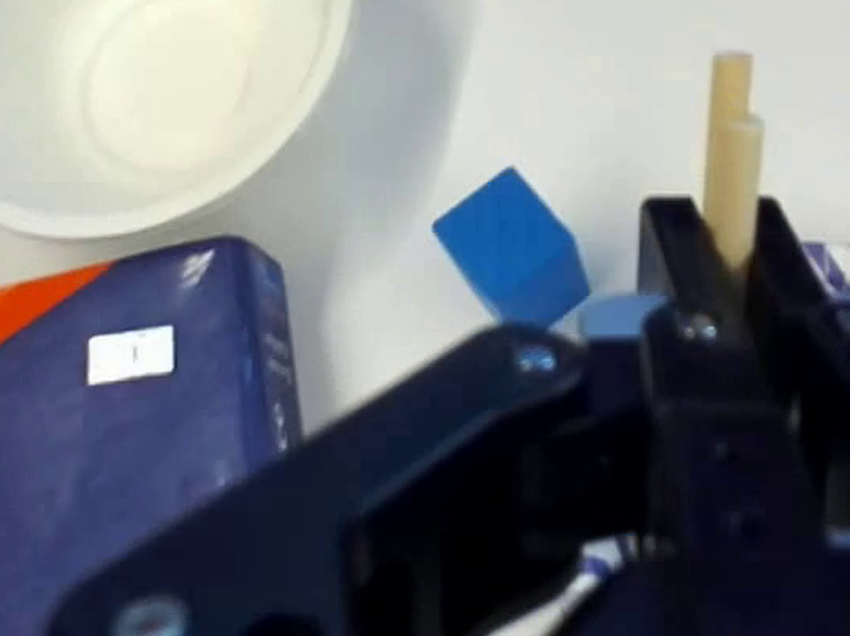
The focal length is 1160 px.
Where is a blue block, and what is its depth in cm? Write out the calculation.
Location: (512, 249)
Edge pixels: (473, 288), (560, 221)
Apparent size = √((560 - 473)² + (288 - 221)²) = 110 px
Physical size ≈ 3.0 cm
Distance = focal length × physical size / apparent size = 1160 × 3.0 / 110 = 31.6 cm
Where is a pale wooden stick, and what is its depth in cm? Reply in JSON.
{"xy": [736, 141], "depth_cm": 16.0}
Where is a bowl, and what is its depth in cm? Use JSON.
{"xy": [125, 15], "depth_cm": 42.7}
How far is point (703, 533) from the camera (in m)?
0.087
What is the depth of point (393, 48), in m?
0.415
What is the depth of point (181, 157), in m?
0.401
